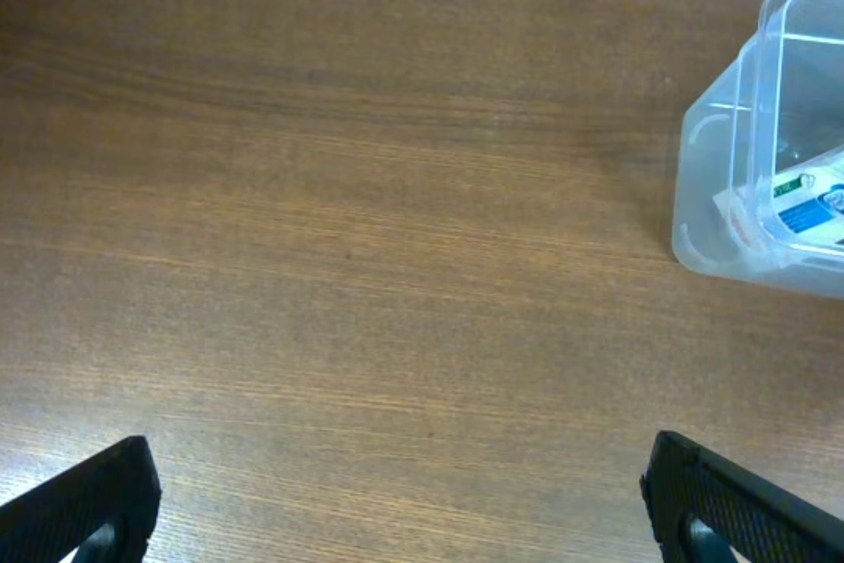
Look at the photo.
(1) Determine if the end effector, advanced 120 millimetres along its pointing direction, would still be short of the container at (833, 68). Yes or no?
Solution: yes
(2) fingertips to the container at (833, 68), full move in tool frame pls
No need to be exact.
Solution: right: 0.23 metres / up: 0.06 metres / forward: 0.22 metres
